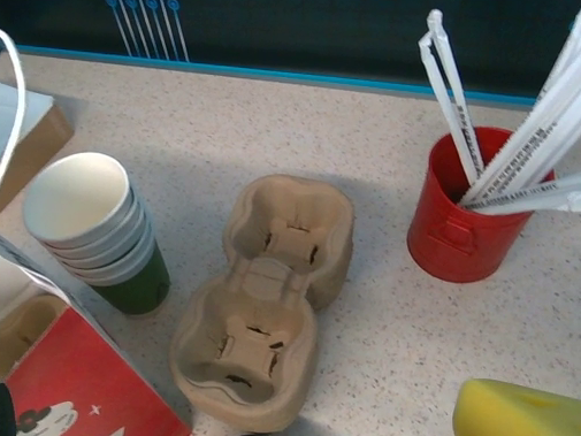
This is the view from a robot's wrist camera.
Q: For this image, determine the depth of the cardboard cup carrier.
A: Roughly 35.6 cm.
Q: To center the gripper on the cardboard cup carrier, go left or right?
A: Right.
